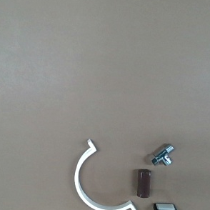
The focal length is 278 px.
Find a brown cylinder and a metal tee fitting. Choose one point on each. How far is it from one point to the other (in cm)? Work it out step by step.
Brown cylinder: at (143, 183), depth ≈ 62.6 cm
Metal tee fitting: at (162, 155), depth ≈ 62.5 cm
Gap across the image ≈ 7.7 cm
Depth gap = 62.6 - 62.5 = 0.1 cm
Total distance = √(gap across the image² + depth gap²) = √(7.7² + 0.1²) = 7.7 cm
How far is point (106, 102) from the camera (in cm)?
62.8
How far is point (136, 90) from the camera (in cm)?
62.4
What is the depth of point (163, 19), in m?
0.602
